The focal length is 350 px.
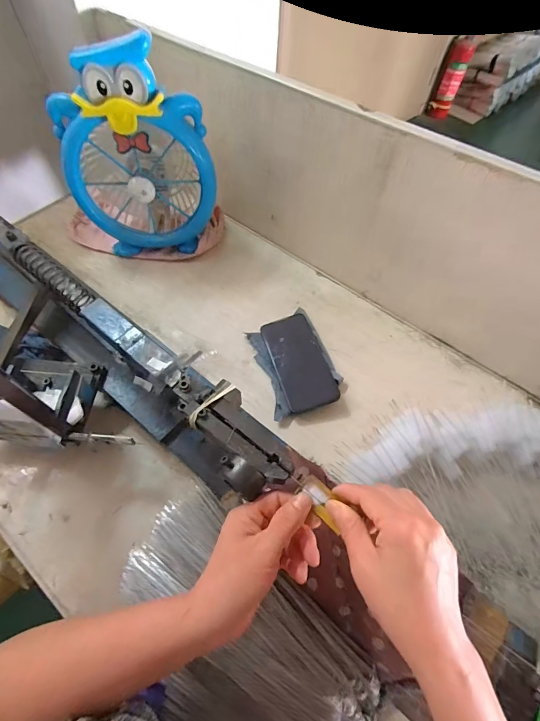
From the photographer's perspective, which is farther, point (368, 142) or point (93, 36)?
point (93, 36)

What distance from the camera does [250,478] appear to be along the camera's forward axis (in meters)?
0.31

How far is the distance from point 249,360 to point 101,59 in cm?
42.7

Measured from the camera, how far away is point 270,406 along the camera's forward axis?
51.9cm

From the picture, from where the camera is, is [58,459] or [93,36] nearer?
[58,459]

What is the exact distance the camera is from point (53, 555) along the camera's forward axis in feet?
1.37

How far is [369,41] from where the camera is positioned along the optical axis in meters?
2.00

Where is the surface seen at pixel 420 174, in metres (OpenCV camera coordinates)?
(0.186, -0.231, 0.438)

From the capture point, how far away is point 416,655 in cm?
22.0

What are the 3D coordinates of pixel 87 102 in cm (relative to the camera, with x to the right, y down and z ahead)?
(-23.7, -33.6, 45.9)

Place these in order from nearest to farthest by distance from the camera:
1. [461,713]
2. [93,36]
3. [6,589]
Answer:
1. [461,713]
2. [6,589]
3. [93,36]

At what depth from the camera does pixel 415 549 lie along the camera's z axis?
234mm

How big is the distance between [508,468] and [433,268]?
0.29 meters

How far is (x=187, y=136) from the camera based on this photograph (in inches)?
20.56

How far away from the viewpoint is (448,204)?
17.43 inches

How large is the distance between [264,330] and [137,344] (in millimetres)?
244

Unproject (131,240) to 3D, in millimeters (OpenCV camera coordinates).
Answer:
(-256, -222, 652)

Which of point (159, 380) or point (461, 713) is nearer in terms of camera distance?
point (461, 713)

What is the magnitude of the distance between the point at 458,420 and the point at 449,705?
13.01 inches

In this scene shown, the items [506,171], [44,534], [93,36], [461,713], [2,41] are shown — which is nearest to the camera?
[461,713]

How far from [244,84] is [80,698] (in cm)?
70.7

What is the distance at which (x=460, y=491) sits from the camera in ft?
1.46

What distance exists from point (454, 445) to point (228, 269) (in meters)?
0.47
